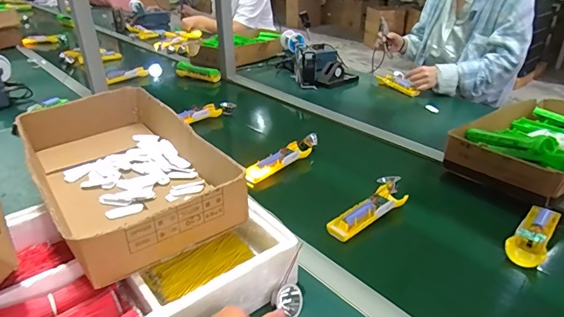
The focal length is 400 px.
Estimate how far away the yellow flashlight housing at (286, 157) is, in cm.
88.6
